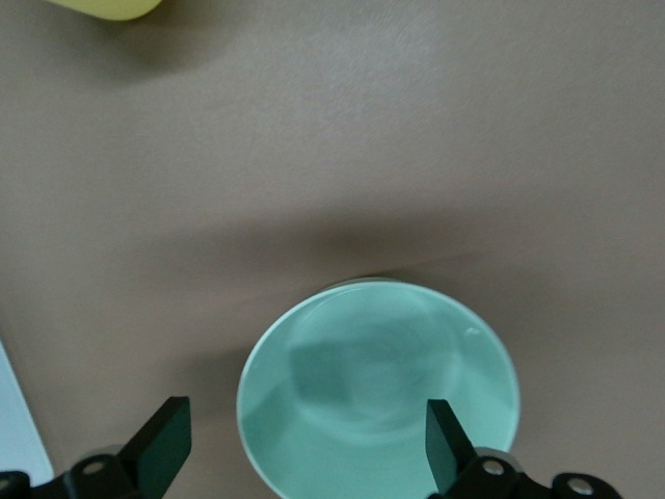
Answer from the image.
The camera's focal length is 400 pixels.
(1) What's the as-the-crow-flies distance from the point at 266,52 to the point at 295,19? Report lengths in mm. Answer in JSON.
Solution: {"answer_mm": 20}
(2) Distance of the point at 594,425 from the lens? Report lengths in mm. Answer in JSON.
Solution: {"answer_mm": 231}
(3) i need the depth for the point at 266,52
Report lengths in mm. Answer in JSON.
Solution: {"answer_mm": 185}
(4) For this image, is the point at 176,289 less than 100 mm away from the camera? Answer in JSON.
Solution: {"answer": false}
